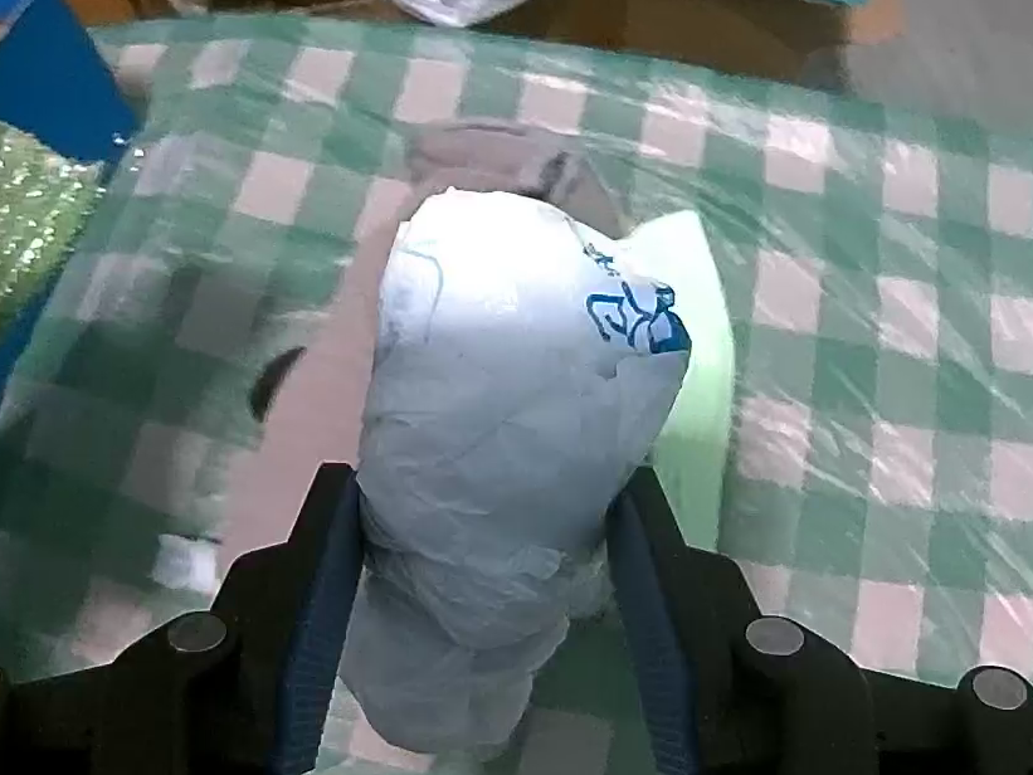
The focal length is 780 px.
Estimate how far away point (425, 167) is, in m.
0.30
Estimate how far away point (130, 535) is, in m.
0.27
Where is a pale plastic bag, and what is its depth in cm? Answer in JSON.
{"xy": [527, 370], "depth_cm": 10.7}
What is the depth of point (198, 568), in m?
0.26
